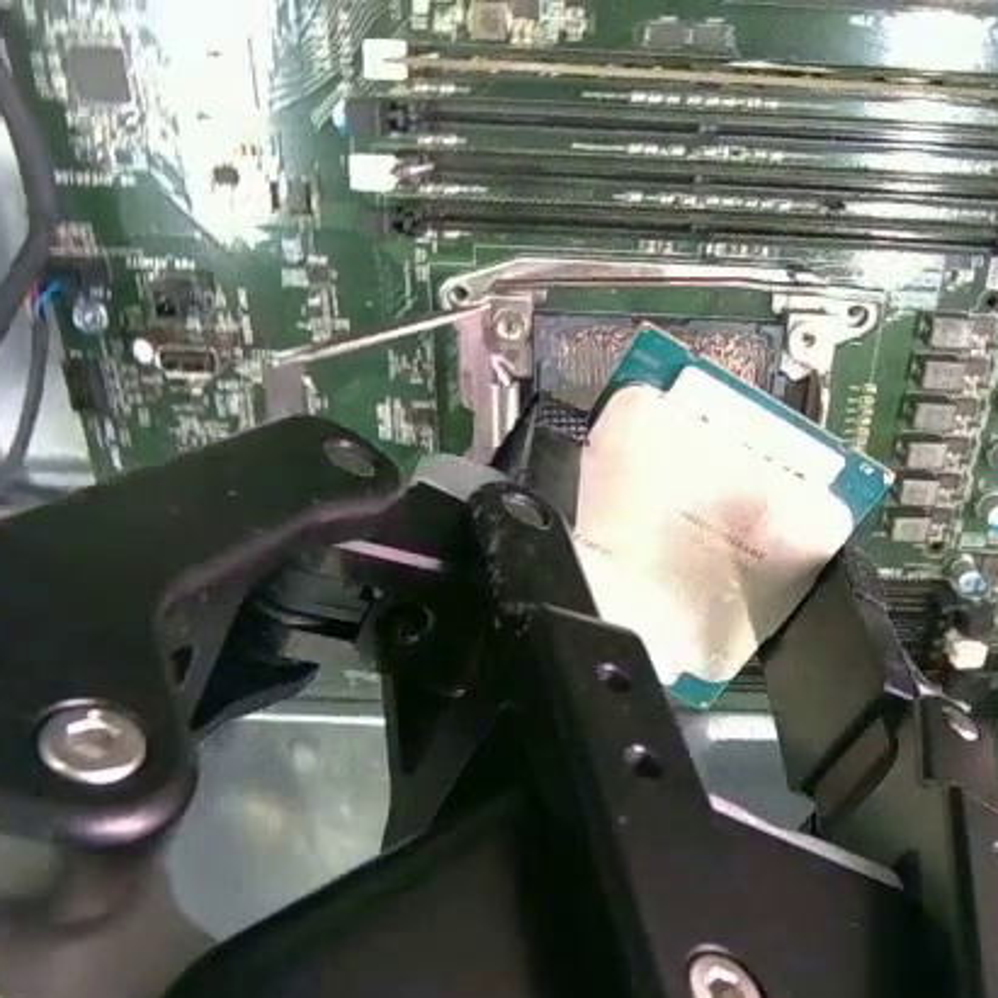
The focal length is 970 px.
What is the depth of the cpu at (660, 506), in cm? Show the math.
Physical size ≈ 4.2 cm
Edge pixels: (580, 455), (803, 597)
Size in pixels = √((803 − 580)² + (597 − 455)²) = 264 px
Distance from the camera = focal length × physical size / size in pixels = 970 × 4.2 / 264 = 15.4 cm
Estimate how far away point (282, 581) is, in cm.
10.3
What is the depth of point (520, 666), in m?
0.091
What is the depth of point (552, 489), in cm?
13.5
